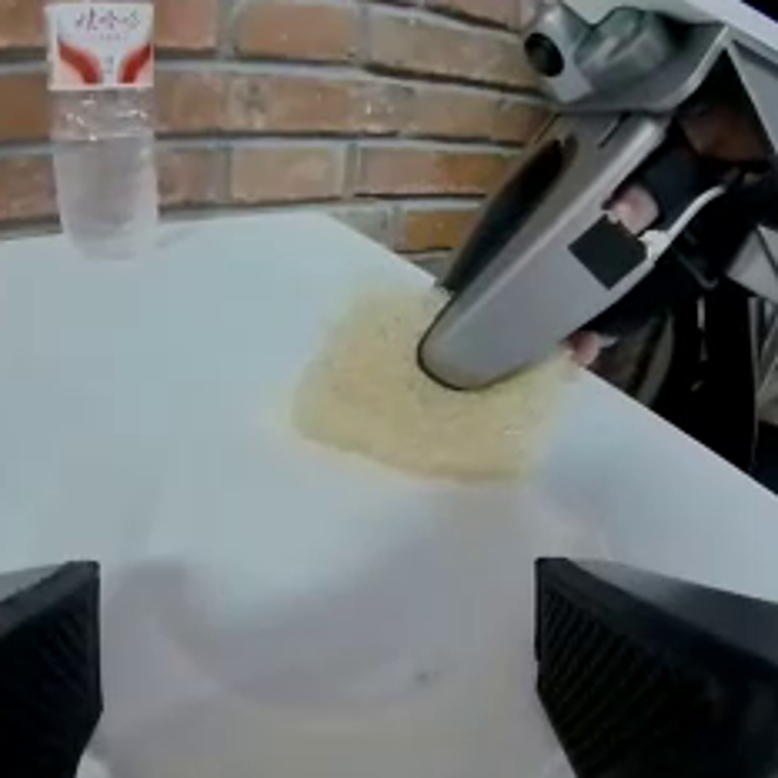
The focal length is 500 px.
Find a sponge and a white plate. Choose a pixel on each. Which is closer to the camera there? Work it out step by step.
Sponge: at (368, 395), depth ≈ 16.9 cm
White plate: at (315, 622), depth ≈ 11.4 cm
Comparison: 11.4 < 16.9
Closer: white plate
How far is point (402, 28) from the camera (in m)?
0.406
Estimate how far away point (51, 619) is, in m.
0.061
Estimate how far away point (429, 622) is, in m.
0.116
